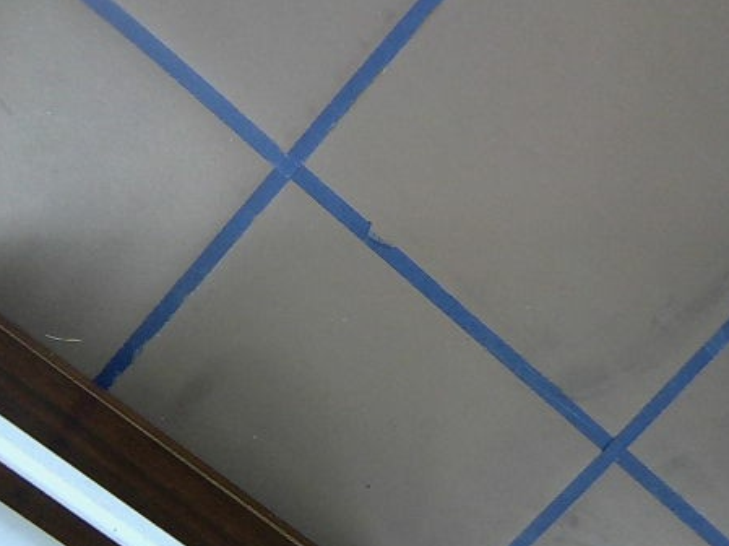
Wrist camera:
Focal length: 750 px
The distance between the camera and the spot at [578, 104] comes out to 15.7 inches.
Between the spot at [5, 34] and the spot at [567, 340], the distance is 13.3 inches.
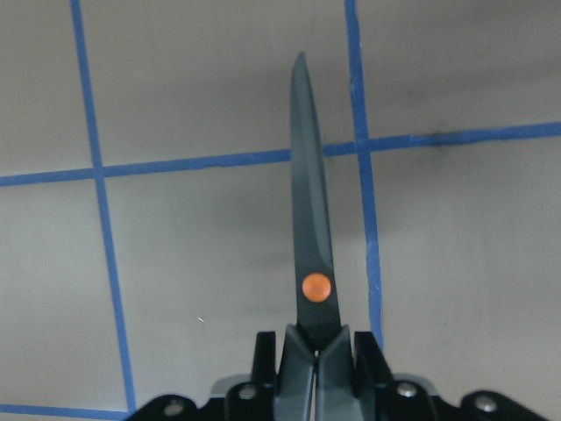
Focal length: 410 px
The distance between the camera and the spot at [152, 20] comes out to 13.6 inches.
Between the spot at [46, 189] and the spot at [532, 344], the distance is 17.5 inches.
